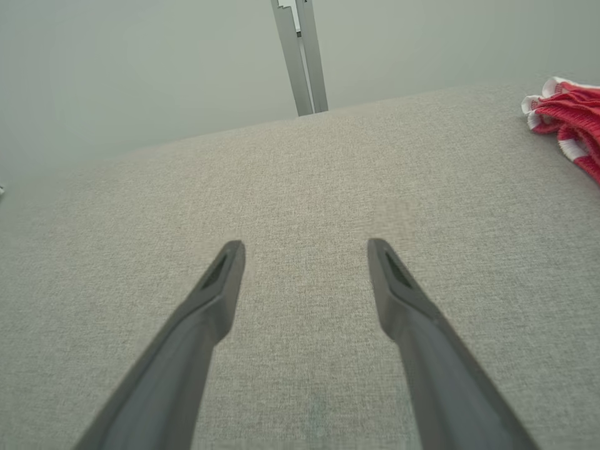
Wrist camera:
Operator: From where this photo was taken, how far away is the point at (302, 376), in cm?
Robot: 17.8 centimetres, roughly.
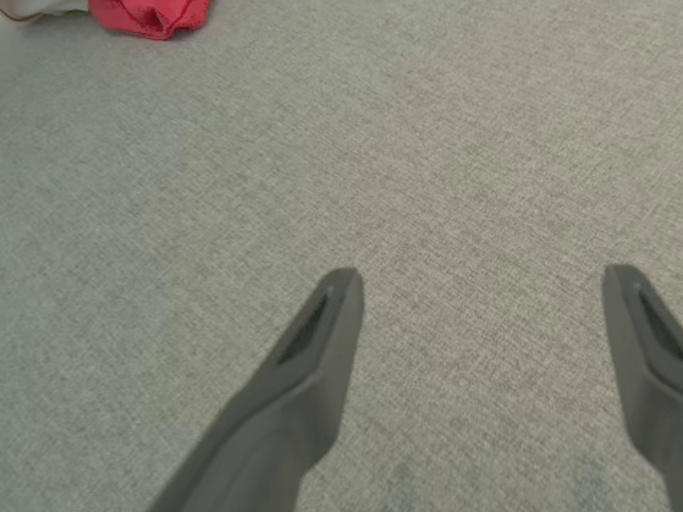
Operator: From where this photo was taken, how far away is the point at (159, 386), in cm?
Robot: 21.3 centimetres, roughly.
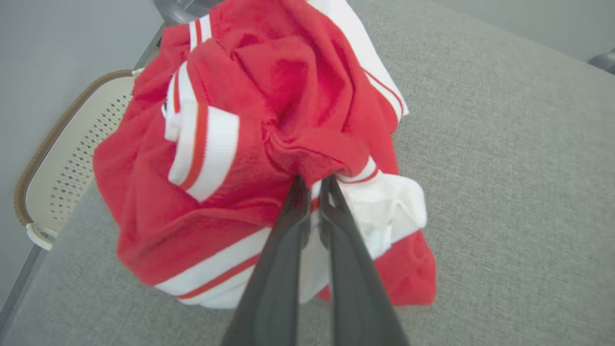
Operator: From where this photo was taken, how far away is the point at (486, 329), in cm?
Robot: 12.7 centimetres, roughly.
